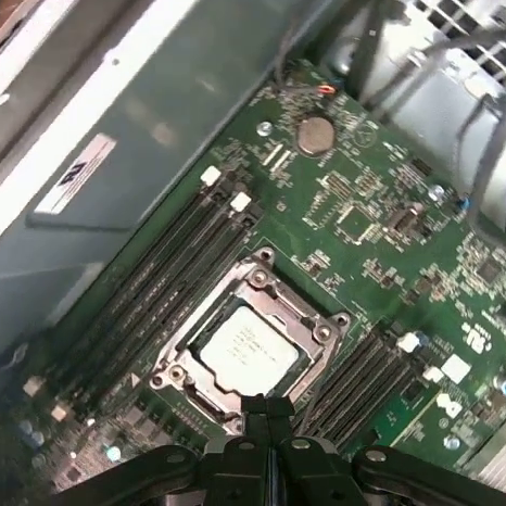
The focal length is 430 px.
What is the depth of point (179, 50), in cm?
12.8
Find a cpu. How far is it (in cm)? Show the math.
Pixel: (248, 349)
Endpoints: (216, 330), (277, 384)
Size in the image = sqrt((277 - 216)**2 + (384 - 330)**2) = 81 px
Real size ~ 4.5 cm
Depth = focal length * real size / size in the image = 430 * 4.5 / 81 = 23.9 cm
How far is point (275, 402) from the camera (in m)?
0.14
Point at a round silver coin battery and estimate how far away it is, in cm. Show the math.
Pixel: (317, 135)
Endpoints: (296, 136), (334, 136)
Size in the image = 334 - 296 = 38 px
Real size ~ 2.1 cm
Depth = focal length * real size / size in the image = 430 * 2.1 / 38 = 23.8 cm
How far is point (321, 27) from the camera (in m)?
0.25
